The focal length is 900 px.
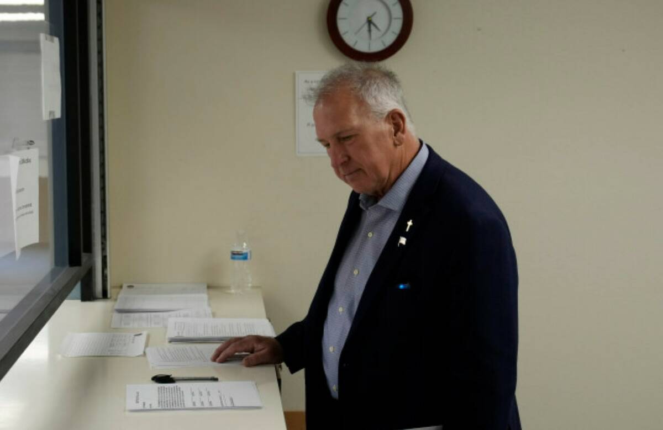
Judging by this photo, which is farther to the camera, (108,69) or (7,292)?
(108,69)

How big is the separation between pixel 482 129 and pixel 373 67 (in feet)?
4.75

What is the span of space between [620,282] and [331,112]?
1994 mm

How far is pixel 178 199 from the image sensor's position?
347cm

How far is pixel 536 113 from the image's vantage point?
3.52m

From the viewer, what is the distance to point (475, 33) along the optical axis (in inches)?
136

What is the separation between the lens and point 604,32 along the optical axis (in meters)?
3.49

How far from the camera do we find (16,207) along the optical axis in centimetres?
195

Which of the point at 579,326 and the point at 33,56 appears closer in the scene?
the point at 33,56

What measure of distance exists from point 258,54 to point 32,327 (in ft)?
5.25

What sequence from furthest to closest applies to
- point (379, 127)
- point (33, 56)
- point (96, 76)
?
point (96, 76)
point (33, 56)
point (379, 127)

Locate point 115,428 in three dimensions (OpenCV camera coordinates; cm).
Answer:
(-47, 46, 196)

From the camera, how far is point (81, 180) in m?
3.14

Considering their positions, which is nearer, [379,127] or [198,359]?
[379,127]

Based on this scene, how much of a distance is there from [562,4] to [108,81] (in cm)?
175

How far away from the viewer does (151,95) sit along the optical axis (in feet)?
11.2

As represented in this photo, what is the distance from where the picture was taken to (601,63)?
3.51 m

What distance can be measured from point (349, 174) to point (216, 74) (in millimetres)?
1445

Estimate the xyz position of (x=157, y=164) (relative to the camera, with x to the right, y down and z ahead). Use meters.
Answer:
(-0.66, -0.19, 3.44)

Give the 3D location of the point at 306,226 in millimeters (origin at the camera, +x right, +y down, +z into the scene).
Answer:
(-96, 45, 3533)

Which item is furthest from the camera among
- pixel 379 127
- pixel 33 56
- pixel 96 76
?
pixel 96 76

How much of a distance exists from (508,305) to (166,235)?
1.91 metres

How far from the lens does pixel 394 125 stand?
209cm
